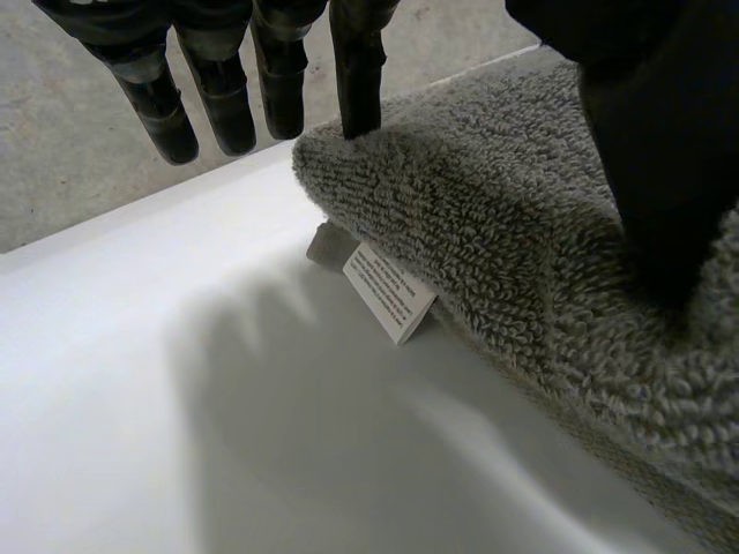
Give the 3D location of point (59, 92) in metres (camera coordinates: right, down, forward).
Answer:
(-0.356, -0.215, 0.513)

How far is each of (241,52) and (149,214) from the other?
267mm

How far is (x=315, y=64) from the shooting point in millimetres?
654

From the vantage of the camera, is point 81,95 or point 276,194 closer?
point 276,194

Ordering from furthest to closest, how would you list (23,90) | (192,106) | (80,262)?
1. (192,106)
2. (23,90)
3. (80,262)

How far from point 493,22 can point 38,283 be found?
2.611 feet

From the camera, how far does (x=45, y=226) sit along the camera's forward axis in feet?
1.773

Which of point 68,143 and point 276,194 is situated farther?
point 68,143

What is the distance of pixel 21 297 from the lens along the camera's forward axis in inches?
13.59

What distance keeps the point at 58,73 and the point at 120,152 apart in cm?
10.1

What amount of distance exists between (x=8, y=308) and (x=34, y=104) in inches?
11.93

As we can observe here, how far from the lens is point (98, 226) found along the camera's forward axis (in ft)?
1.614

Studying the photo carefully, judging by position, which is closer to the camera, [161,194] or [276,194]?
[276,194]

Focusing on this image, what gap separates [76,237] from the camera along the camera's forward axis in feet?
1.582

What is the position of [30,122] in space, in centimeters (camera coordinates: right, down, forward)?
(-38.4, -17.9, 50.7)

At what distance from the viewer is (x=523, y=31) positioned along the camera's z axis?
0.835m

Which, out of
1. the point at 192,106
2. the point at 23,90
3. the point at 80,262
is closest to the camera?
the point at 80,262

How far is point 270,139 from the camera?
25.31 inches

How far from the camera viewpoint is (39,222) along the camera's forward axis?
21.11 inches

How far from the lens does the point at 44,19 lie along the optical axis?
1.608 feet

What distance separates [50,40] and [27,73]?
44 mm

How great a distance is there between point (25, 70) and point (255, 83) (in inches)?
10.10

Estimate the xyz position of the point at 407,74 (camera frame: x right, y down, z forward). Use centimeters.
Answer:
(5.9, -33.7, 73.6)
